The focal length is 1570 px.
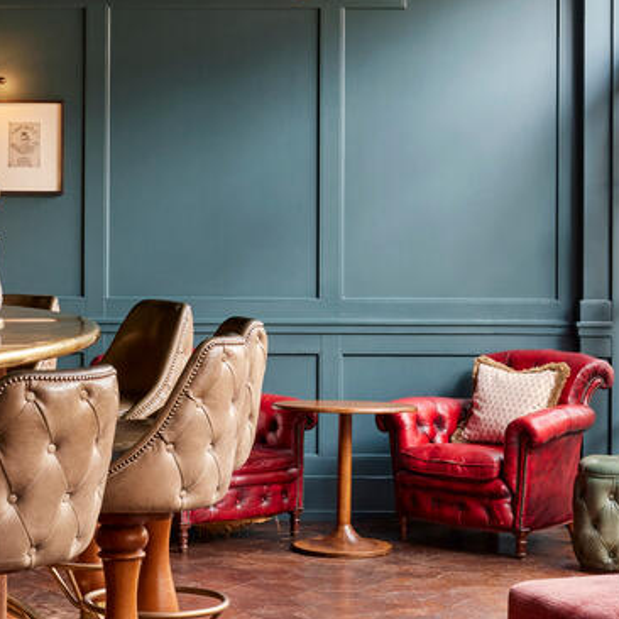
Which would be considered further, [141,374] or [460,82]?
[460,82]

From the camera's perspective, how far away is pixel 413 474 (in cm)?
840

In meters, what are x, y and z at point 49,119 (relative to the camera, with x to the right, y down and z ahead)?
(-1.51, -1.11, 9.04)

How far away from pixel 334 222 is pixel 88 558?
3.75 meters

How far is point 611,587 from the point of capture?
519 cm

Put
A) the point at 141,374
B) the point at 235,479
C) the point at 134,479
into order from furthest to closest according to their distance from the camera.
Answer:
1. the point at 235,479
2. the point at 141,374
3. the point at 134,479

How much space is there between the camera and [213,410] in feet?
13.8

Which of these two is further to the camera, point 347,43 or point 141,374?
point 347,43

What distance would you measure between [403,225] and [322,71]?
3.31 feet

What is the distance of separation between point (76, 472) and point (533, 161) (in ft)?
20.2

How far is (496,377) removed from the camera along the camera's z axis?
8.74m

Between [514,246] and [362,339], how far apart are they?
3.38 feet

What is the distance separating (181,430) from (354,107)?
17.2 feet

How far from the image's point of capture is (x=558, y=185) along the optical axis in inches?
362

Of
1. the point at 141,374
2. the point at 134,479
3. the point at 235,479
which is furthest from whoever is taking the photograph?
the point at 235,479

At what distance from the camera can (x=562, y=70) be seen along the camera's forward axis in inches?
360

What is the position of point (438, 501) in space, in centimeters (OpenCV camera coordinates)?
(66, 99, 832)

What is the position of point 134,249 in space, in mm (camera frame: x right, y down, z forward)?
(-1018, -347, 9113)

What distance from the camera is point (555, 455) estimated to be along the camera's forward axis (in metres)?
8.26

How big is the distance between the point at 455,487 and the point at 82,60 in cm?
325

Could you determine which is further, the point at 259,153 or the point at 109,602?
the point at 259,153

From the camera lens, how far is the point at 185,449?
4169 mm

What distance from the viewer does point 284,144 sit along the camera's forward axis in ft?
30.0
